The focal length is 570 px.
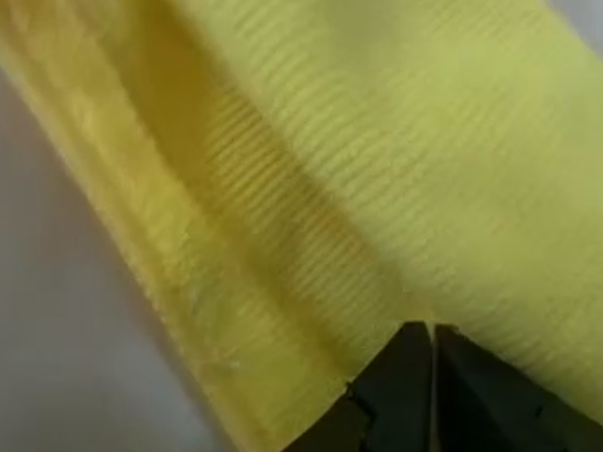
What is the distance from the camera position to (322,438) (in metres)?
0.063

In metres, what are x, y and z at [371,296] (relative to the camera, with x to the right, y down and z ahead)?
(0.013, 0.012, 0.099)

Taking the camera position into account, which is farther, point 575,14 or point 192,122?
point 575,14

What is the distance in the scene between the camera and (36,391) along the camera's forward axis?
9.5cm

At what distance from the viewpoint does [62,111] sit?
0.101 metres

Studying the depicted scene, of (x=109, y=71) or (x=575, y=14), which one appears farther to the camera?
(x=575, y=14)

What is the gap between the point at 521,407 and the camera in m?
0.067

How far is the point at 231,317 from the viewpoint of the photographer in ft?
0.329

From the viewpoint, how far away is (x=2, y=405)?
0.304 ft

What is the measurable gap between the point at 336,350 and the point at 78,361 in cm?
4.3

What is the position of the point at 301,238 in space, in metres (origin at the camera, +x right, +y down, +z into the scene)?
(0.000, 0.002, 0.100)

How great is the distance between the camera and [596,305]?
95 mm

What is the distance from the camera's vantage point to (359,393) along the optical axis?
74 mm

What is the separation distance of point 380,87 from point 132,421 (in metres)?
0.069

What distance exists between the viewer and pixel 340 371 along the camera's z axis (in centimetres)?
10.1

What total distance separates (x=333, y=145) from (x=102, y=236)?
44mm

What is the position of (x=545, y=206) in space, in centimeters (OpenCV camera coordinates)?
(4.4, -0.4, 9.8)

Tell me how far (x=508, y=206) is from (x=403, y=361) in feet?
0.112

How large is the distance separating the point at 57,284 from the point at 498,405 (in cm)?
7.4
